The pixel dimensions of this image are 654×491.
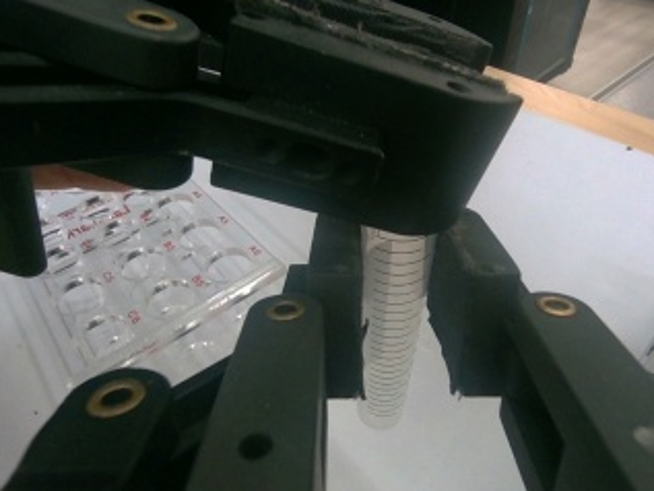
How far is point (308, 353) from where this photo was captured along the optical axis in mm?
64

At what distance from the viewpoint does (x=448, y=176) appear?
0.065m

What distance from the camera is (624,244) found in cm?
25.8

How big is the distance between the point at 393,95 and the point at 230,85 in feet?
0.073

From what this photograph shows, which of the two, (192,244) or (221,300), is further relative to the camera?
(192,244)

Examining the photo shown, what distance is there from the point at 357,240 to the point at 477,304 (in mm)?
25

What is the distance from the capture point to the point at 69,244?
7.61 inches

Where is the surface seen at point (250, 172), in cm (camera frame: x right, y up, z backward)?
(-1.1, 1.1, -6.7)

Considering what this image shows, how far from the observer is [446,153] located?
2.47 inches

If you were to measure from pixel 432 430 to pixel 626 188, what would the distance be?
22.8cm

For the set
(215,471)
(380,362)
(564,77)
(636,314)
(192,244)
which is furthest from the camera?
(564,77)

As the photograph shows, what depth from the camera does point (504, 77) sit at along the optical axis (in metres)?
0.473

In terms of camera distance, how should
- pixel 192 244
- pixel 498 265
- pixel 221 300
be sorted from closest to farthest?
pixel 498 265 → pixel 221 300 → pixel 192 244

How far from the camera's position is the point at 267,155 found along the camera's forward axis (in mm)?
64

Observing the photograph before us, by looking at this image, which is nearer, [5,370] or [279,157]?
[279,157]

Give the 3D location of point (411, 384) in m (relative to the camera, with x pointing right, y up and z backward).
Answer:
(0.040, -0.065, -0.207)

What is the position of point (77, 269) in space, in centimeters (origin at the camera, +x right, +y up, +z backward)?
(-9.7, -0.9, -18.2)

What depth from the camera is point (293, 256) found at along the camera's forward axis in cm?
27.2

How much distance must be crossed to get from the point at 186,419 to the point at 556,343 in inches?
2.17

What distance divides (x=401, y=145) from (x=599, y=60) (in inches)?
98.88

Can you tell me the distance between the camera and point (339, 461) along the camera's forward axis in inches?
7.29

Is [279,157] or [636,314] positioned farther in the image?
[636,314]
